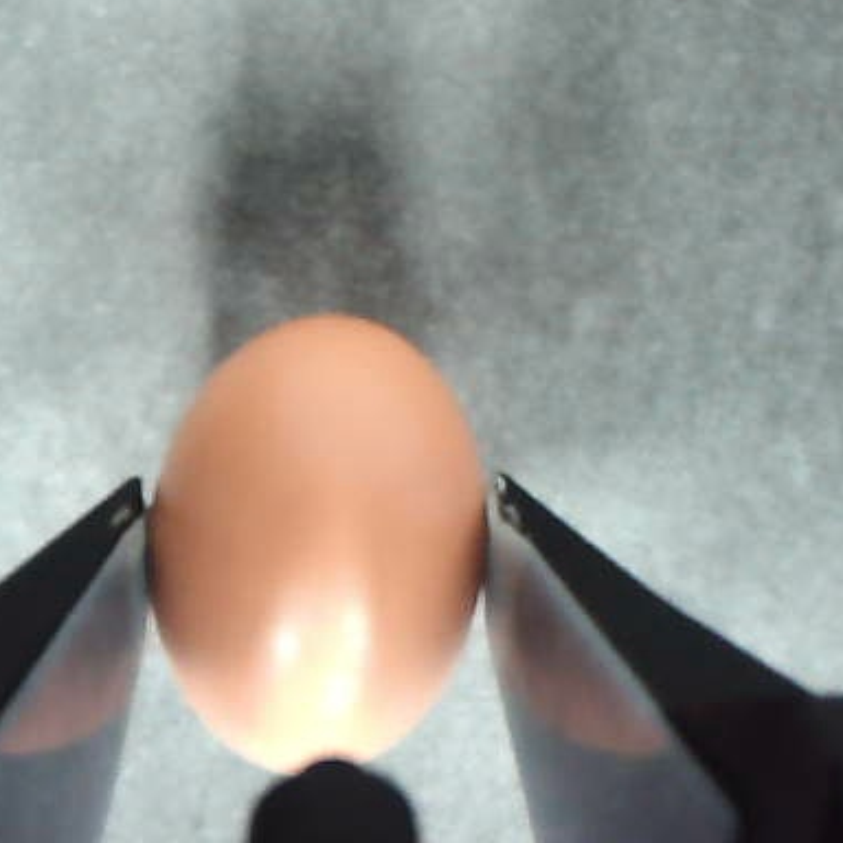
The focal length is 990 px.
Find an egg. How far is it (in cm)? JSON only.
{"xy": [317, 519], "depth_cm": 10.6}
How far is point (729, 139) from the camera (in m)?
0.136
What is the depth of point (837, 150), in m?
0.135
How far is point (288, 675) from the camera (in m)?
0.105
